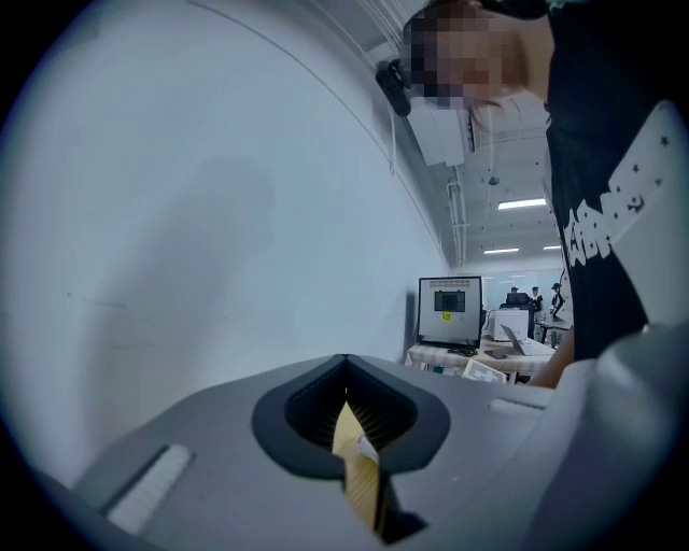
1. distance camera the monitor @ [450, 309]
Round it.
about 94cm
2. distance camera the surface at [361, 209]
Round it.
about 75cm
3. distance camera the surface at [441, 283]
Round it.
about 100cm
